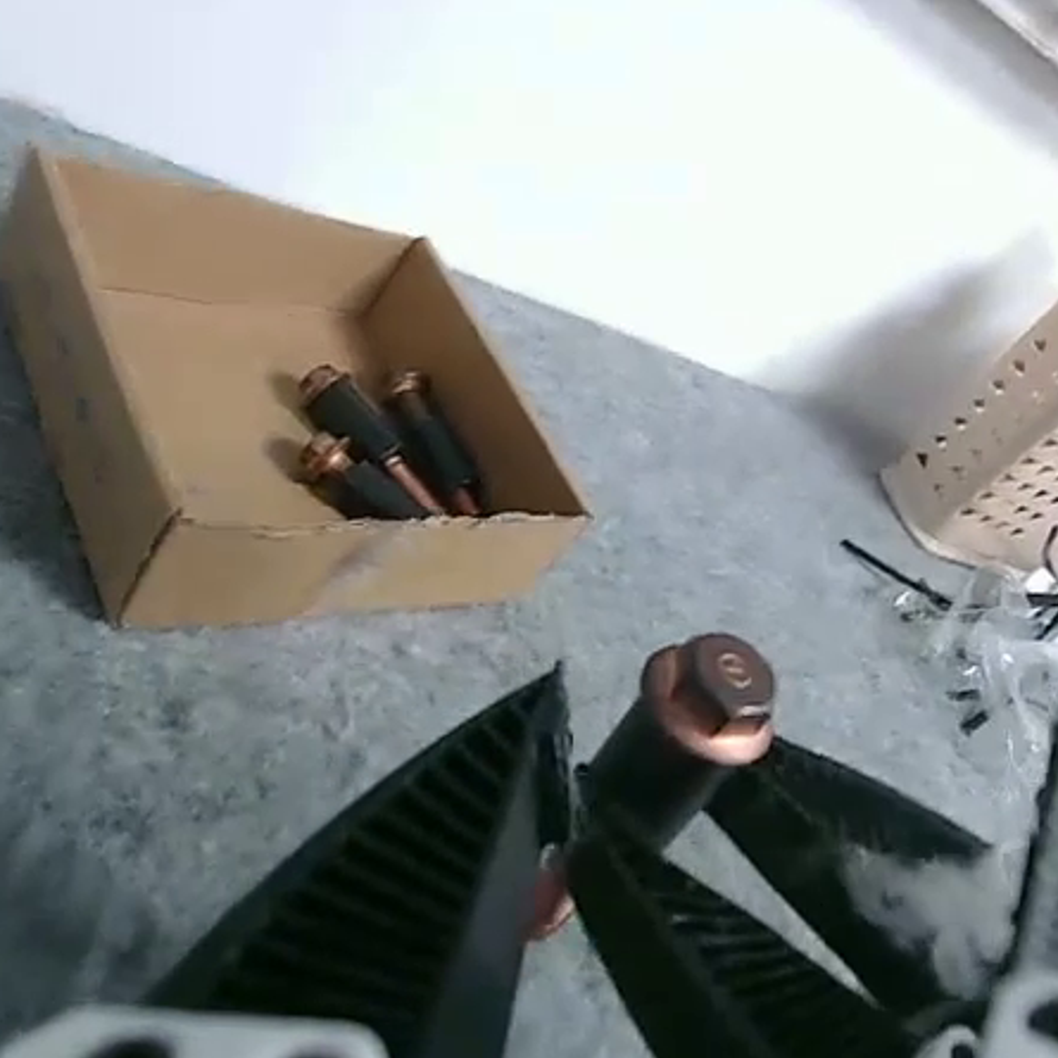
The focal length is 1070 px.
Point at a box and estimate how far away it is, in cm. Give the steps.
Position in the image: (172, 307)
Endpoints: (37, 395), (497, 356)
Apparent span = sqrt((497 - 37)^2 + (395 - 356)^2) = 462 px
Physical span ≈ 15.5 cm
Depth = focal length * physical span / apparent span = 1070 * 15.5 / 462 = 35.9 cm
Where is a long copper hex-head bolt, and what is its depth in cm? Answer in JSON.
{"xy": [336, 407], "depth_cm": 38.4}
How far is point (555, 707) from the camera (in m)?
0.122
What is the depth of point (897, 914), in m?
0.166
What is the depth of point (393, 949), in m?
0.088
